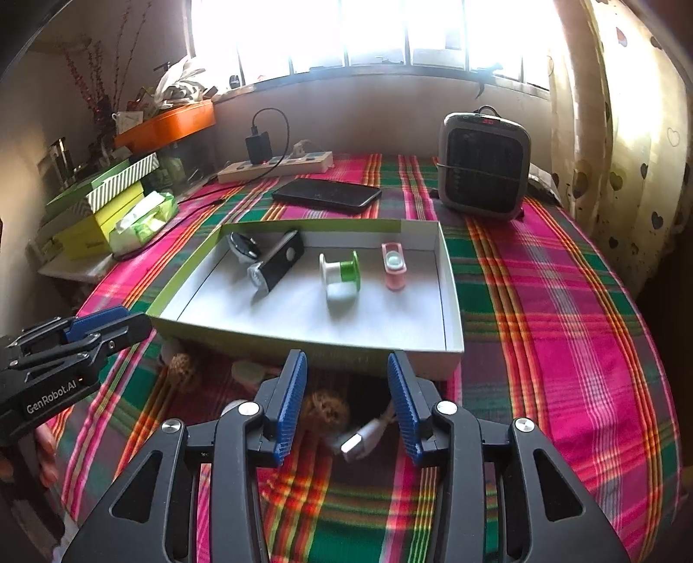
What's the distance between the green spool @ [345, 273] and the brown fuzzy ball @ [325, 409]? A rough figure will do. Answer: 112 mm
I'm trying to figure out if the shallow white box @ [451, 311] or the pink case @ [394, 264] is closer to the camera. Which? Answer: the shallow white box
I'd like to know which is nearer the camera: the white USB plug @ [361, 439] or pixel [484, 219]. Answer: the white USB plug @ [361, 439]
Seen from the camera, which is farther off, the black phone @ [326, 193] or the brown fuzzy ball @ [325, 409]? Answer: the black phone
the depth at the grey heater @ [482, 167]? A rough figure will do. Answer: 260 mm
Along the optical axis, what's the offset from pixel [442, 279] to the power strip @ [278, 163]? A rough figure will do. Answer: 262 mm
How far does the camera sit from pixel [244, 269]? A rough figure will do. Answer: 266 mm
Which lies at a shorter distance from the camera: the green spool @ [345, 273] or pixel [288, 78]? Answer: the green spool @ [345, 273]
